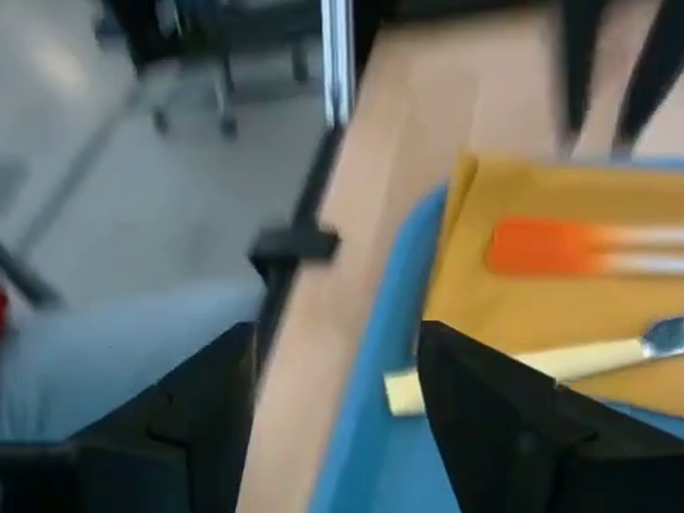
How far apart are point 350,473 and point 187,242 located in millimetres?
1459

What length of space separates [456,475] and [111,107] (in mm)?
2525

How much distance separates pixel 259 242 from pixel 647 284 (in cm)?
21.0

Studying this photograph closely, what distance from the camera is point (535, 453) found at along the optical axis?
6.7cm

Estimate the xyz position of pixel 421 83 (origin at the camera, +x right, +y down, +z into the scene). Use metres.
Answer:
(0.058, -0.128, 0.377)

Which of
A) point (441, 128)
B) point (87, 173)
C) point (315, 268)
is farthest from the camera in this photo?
point (87, 173)

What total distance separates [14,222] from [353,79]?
2.081 m

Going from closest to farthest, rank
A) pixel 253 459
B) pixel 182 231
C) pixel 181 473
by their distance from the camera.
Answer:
pixel 181 473
pixel 253 459
pixel 182 231

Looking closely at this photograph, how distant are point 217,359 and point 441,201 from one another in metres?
0.219

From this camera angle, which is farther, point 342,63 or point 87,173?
point 87,173

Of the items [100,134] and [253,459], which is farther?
[100,134]

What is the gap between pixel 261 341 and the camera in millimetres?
287

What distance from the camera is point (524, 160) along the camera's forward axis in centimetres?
27.3

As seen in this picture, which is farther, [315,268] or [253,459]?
[315,268]

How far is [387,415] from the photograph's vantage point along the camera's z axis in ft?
0.781

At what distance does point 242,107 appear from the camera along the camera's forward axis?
190.5cm

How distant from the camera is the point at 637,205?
256mm

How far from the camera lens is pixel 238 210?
158.6cm

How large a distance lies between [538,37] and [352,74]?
134mm

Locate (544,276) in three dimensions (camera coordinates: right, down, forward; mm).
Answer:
(99, 10, 257)

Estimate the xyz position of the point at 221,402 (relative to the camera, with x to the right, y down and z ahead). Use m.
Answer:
(-0.018, 0.021, 0.071)

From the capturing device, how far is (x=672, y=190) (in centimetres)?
25.2

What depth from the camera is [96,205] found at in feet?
6.025
